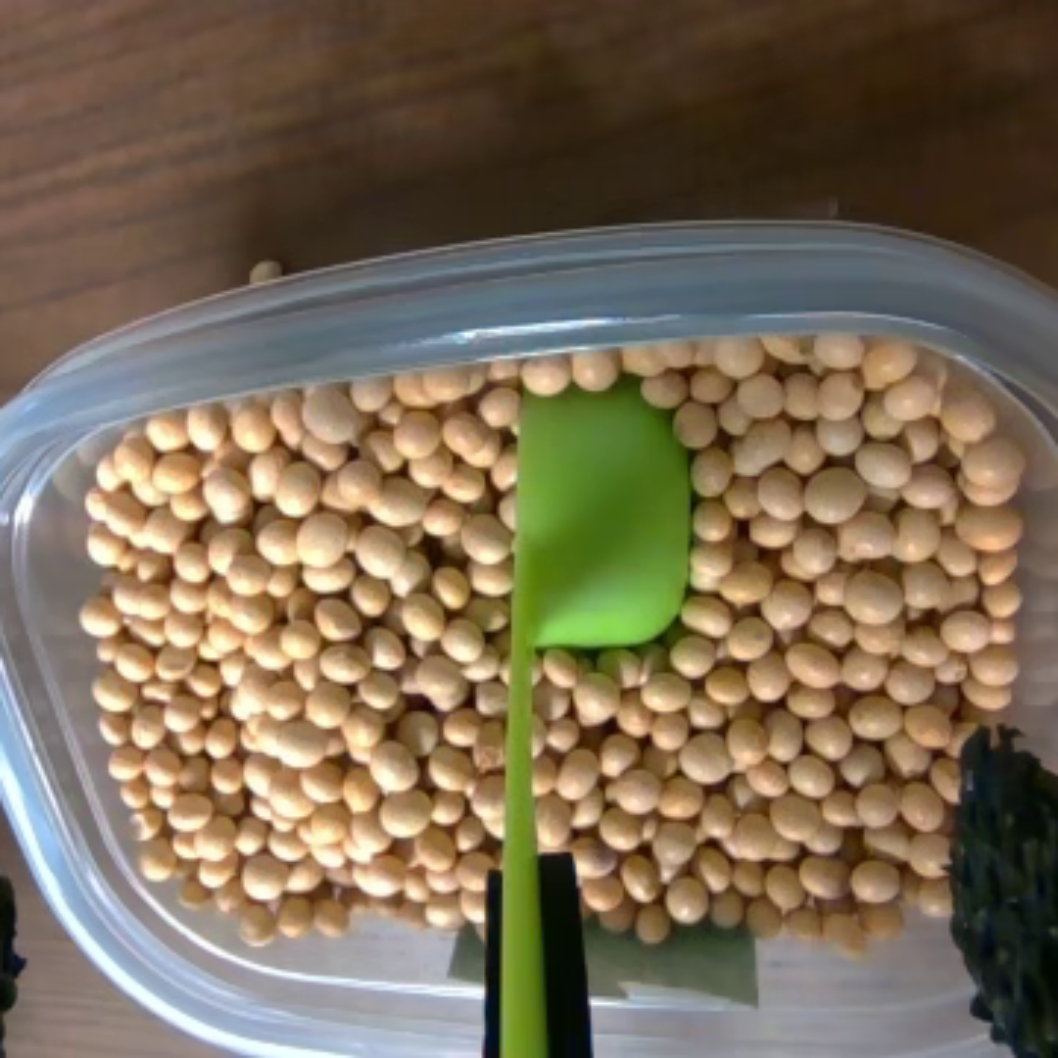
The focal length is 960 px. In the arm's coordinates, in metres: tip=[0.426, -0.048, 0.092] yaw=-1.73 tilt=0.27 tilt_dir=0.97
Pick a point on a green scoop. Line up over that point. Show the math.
Green scoop: at (601, 530)
Going straight down, the gripper lands at: (528, 658)
Offset right in the picture ≈ 0.010 m
Offset up in the picture ≈ 0.021 m
Picture right, in the arm's axes = (cos(yaw), sin(yaw)) = (cos(-1.73), sin(-1.73)) = (-0.159, -0.987)
Picture up, in the arm's axes = (-sin(yaw), cos(yaw)) = (0.987, -0.159)
Move = offset right × picture right + offset up × picture up = 0.010 × (-0.159, -0.987) + 0.021 × (0.987, -0.159) = (0.019, -0.013) m
Goal = tip + move = (0.426, -0.048) + (0.019, -0.013) = (0.445, -0.061) m
Distance to move = √(0.019² + (-0.013)²) = 0.023 m
Already lined up (within 0.02 m)? 0.023 ≥ 0.02, so no
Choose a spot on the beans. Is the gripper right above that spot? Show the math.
Beans: at (307, 648)
Going straight down, the gripper lands at: (528, 658)
Offset right in the picture ≈ -0.032 m
Offset up in the picture ≈ 0.000 m
Picture right, in the arm's axes = (cos(yaw), sin(yaw)) = (cos(-1.73), sin(-1.73)) = (-0.159, -0.987)
Picture up, in the arm's axes = (-sin(yaw), cos(yaw)) = (0.987, -0.159)
Move = offset right × picture right + offset up × picture up = -0.032 × (-0.159, -0.987) + 0.000 × (0.987, -0.159) = (0.005, 0.032) m
Goal = tip + move = (0.426, -0.048) + (0.005, 0.032) = (0.431, -0.016) m
Distance to move = √(0.005² + 0.032²) = 0.032 m
Lined up (within 0.02 m)? 0.032 ≥ 0.02, so no
